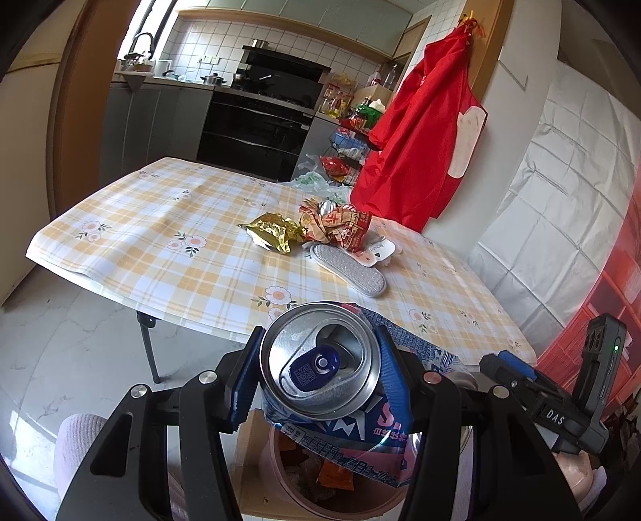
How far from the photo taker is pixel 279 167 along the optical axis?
2.04 m

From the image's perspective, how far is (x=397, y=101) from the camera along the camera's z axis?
0.72 m

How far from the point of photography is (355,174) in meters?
1.56

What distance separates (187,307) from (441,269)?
0.69m

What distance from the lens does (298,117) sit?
5.866 feet

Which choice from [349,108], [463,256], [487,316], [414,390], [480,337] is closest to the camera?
[414,390]

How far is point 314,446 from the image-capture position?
9.7cm

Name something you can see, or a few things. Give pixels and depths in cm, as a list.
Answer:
- crushed can (320, 362): 10.3 cm
- gold wrapper (272, 231): 45.9 cm
- table (168, 224): 38.5 cm

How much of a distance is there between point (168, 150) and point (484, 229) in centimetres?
244.5

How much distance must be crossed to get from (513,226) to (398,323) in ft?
2.72

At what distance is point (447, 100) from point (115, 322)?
1376 mm

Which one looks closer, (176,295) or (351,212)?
(176,295)

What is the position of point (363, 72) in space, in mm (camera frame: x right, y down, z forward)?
(470, -2046, 1984)

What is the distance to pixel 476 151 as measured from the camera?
0.71 metres

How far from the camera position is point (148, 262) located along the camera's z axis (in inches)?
11.75

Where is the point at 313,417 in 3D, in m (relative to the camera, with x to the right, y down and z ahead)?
(-0.002, 0.065, 0.092)

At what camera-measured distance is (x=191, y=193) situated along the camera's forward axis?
1.672 ft

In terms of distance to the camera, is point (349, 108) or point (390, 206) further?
point (349, 108)
